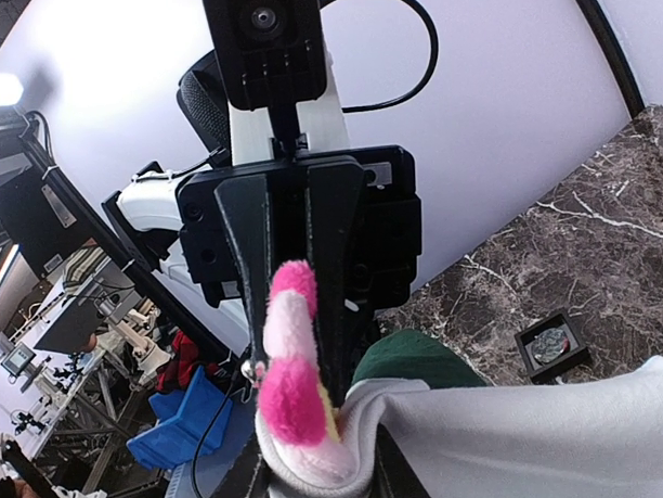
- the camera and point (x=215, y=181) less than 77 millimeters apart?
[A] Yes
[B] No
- B
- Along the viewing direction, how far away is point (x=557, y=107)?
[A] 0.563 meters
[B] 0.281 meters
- A
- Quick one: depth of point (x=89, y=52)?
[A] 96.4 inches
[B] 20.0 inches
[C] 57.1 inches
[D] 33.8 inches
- B
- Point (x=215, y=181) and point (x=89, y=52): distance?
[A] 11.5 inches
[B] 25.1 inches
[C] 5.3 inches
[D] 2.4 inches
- B
